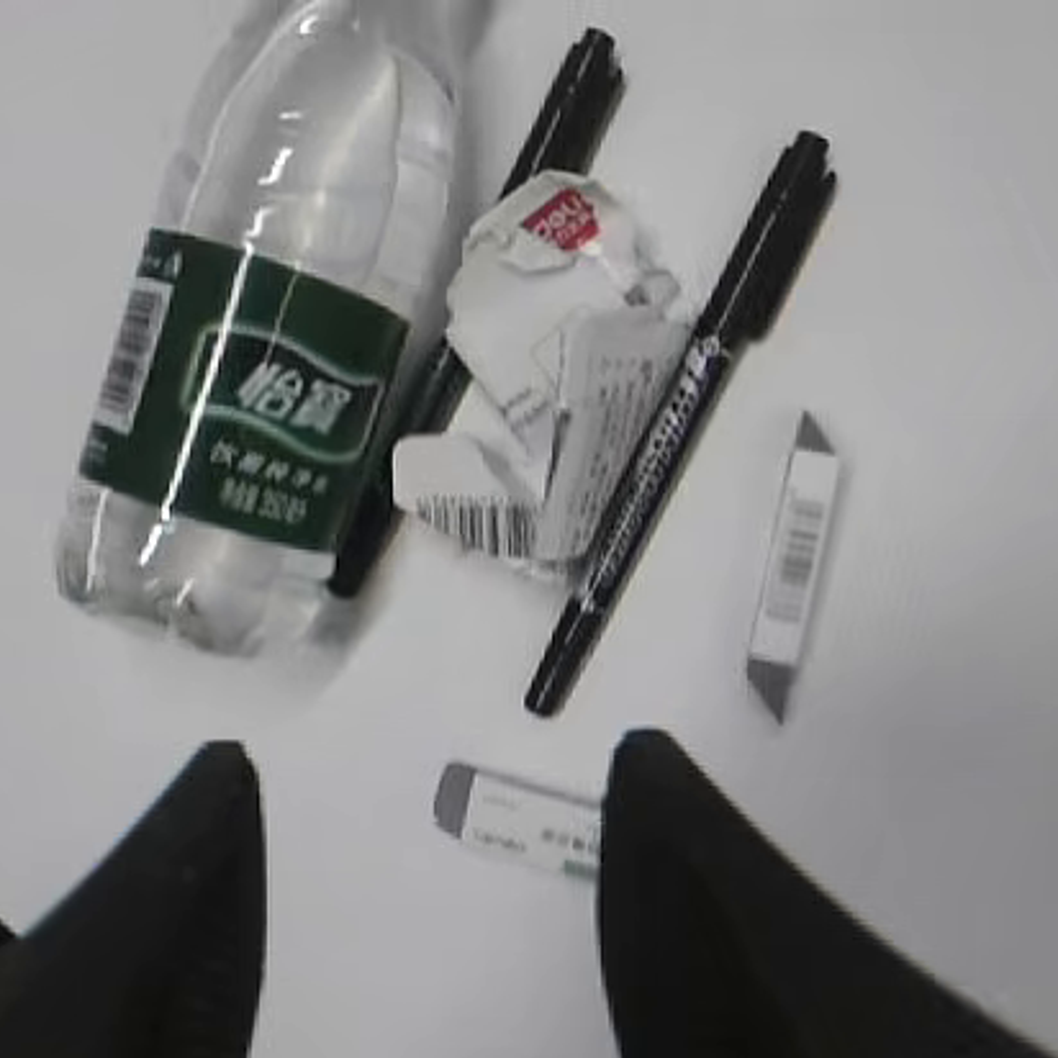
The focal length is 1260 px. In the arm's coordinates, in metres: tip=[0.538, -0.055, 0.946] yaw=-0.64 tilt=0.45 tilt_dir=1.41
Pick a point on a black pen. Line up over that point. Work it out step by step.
Black pen: pixel (763, 263)
Where the gripper would land: (581, 658)
Gap right in the image ≈ 0.040 m
Gap up in the image ≈ 0.086 m
Image right, in the arm's axes = (cos(yaw), sin(yaw)) = (cos(-0.64), sin(-0.64)) = (0.802, -0.597)
Image up, in the arm's axes = (-sin(yaw), cos(yaw)) = (0.597, 0.802)
Move = gap right × image right + gap up × image up = 0.040 × (0.802, -0.597) + 0.086 × (0.597, 0.802) = (0.083, 0.045) m
Target = tip + move = (0.538, -0.055) + (0.083, 0.045) = (0.621, -0.010) m
Distance to move = √(0.083² + 0.045²) = 0.094 m
Lined up before moving (within 0.02 m)? 0.094 ≥ 0.02, so no
